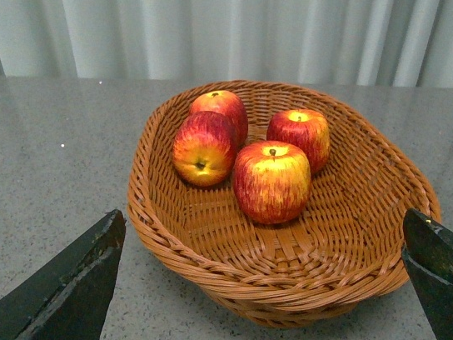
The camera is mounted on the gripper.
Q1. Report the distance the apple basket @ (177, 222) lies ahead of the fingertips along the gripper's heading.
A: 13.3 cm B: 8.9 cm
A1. A

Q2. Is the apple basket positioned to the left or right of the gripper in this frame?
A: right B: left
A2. B

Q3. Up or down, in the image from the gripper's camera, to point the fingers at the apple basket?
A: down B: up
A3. A

